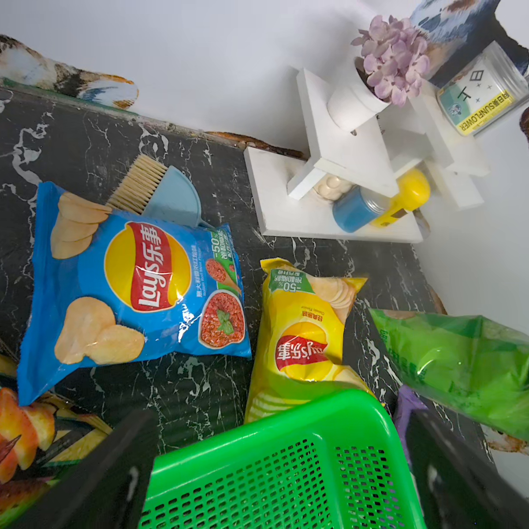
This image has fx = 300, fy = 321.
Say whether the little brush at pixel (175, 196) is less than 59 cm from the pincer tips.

yes

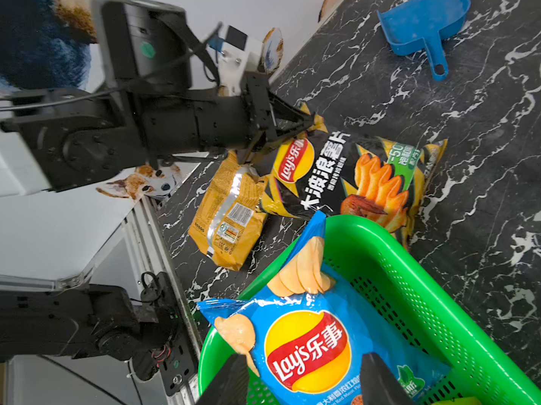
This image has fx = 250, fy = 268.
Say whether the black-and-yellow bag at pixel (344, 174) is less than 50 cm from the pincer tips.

yes

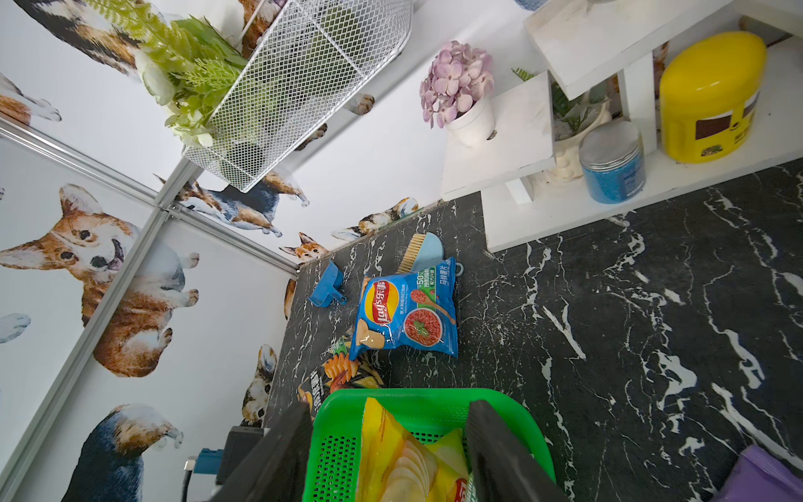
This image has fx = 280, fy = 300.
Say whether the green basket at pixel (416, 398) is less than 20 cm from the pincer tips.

no

